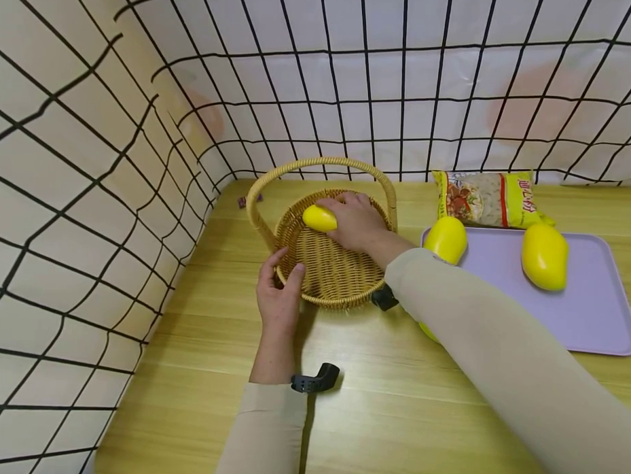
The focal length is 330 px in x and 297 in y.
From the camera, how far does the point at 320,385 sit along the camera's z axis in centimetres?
43.8

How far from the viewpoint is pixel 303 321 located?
0.530 metres

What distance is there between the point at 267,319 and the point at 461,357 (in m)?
0.269

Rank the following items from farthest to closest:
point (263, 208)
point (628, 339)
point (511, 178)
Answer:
1. point (263, 208)
2. point (511, 178)
3. point (628, 339)

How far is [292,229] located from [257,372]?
272mm

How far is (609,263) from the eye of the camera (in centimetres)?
46.6

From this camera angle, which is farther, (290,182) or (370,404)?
(290,182)

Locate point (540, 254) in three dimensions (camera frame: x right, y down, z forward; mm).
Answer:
(344, 29, 467)

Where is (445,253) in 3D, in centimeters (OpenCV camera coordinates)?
(20.9, 2.9, 50.5)

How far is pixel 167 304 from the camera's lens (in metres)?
0.591

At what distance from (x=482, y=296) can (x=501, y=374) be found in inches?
3.00

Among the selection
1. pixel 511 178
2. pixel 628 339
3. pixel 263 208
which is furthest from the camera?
pixel 263 208

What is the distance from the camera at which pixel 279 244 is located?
0.561 metres

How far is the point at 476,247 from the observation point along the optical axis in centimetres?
53.7

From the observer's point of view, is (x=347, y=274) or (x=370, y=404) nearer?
(x=370, y=404)

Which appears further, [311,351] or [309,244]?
[309,244]

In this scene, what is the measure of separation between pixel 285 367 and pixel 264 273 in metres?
0.150

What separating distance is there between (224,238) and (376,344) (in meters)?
0.366

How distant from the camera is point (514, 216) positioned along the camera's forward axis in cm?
52.0

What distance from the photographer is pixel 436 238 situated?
51.6 cm

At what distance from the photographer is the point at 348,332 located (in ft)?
1.669

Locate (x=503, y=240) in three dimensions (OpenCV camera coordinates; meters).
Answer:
(0.319, 0.007, 0.525)

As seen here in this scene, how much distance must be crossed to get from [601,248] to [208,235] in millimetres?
704
